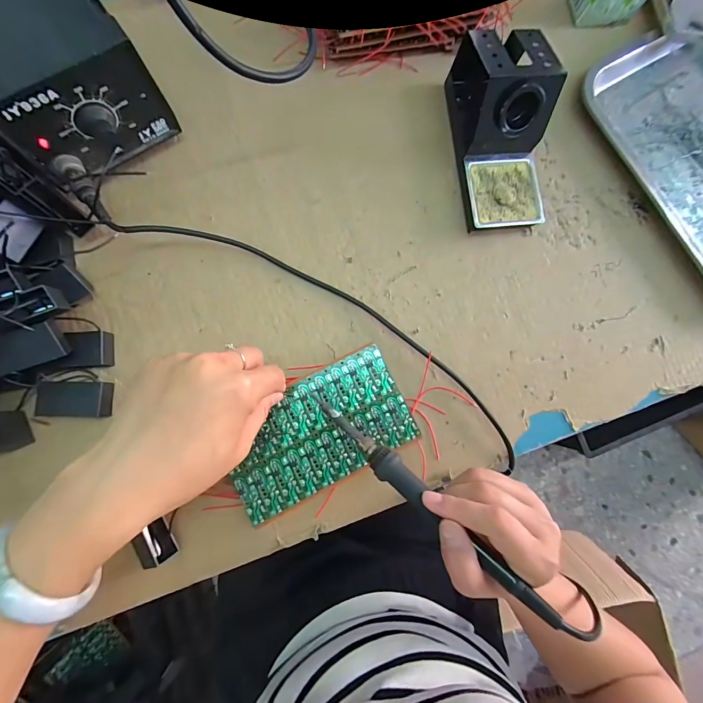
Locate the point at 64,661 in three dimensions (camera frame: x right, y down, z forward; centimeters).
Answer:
(-46.9, 50.7, 56.4)

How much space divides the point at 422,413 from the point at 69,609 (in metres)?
0.26

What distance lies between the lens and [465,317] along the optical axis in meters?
0.33

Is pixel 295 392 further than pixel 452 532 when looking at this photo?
Yes

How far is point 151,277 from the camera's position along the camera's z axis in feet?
1.01

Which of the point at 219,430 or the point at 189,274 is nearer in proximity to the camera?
the point at 219,430

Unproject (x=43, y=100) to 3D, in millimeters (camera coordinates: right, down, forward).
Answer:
(-212, -172, 237)

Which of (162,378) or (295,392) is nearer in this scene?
(162,378)

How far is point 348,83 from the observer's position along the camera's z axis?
1.136 feet

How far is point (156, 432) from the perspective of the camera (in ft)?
0.59

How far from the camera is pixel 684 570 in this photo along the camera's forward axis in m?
1.10

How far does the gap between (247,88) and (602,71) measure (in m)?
0.36

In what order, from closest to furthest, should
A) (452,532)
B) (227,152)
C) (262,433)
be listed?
(452,532), (262,433), (227,152)

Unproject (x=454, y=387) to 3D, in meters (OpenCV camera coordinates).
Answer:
(0.095, 0.033, 0.319)

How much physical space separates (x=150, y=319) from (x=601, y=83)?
51.3 centimetres

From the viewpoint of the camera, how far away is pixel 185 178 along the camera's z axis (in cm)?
32.0

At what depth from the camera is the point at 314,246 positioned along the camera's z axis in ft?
1.06

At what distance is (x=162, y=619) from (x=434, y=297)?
82.8cm

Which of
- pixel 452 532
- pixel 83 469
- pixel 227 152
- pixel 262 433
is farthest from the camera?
pixel 227 152

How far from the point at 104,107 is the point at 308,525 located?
36.8 cm

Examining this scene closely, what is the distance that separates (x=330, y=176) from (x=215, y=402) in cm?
24.7

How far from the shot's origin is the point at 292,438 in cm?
29.3

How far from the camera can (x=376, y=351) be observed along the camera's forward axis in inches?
12.10
